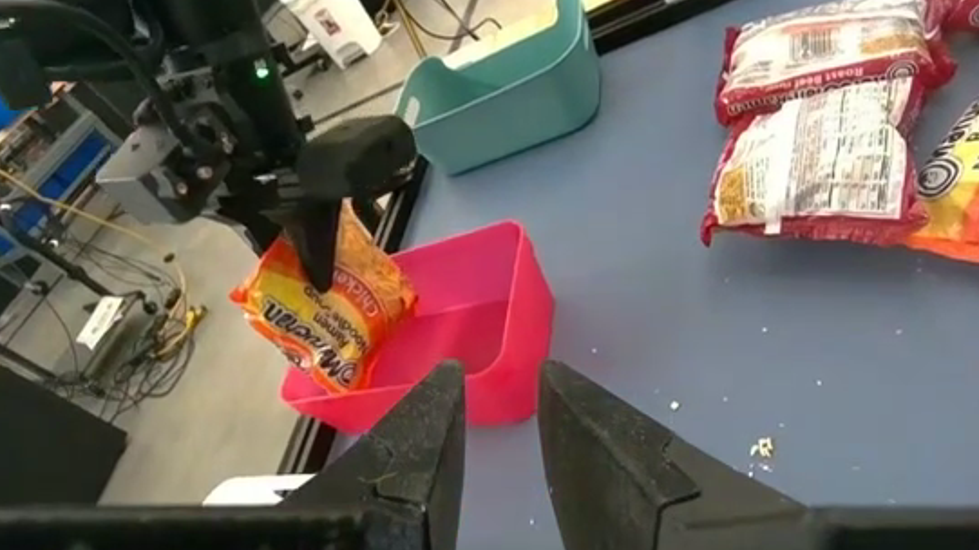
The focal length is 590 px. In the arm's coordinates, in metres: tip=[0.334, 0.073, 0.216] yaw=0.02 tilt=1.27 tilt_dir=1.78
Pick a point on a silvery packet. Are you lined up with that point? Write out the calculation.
Silvery packet: pixel (824, 46)
Spot straight below the gripper: below the picture
Gap right in the picture ≈ 0.182 m
Gap up in the picture ≈ 0.324 m
Picture right, in the arm's axes = (cos(yaw), sin(yaw)) = (cos(0.02), sin(0.02)) = (1.000, 0.020)
Picture up, in the arm's axes = (-sin(yaw), cos(yaw)) = (-0.020, 1.000)
Move = gap right × picture right + gap up × picture up = 0.182 × (1.000, 0.020) + 0.324 × (-0.020, 1.000) = (0.176, 0.328) m
New position = tip + move = (0.334, 0.073) + (0.176, 0.328) = (0.510, 0.401) m
Length of the move = √(0.176² + 0.328²) = 0.372 m
Lined up (within 0.02 m)? 0.372 ≥ 0.02, so no
